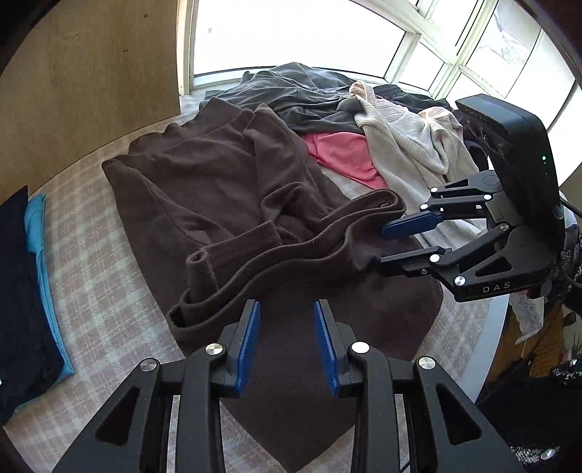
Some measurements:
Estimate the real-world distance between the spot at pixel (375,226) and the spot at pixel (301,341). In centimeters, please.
The 3D distance between the spot at pixel (375,226) and the spot at pixel (301,341) comes to 12.4 cm.
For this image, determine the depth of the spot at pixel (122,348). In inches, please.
The depth of the spot at pixel (122,348) is 5.8 in.
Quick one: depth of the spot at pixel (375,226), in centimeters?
The range from the camera to the spot at pixel (375,226) is 20.0 cm.
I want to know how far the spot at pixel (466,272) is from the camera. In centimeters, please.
From where the picture was taken, the spot at pixel (466,272) is about 11.0 cm away.
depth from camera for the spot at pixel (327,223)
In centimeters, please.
The camera sees the spot at pixel (327,223) at a depth of 20.7 cm.
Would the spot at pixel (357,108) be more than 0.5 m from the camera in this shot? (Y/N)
N
